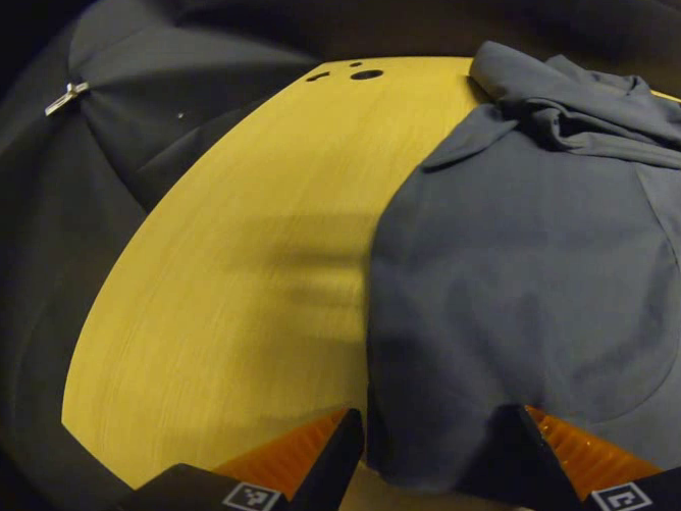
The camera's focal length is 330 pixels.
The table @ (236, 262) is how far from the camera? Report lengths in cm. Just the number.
23.8
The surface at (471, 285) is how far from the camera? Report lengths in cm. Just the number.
17.1
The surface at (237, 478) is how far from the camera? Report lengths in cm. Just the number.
7.8
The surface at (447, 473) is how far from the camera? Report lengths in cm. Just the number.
10.7
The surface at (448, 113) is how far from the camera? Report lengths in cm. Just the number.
32.3
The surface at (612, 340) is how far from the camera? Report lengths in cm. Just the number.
12.3
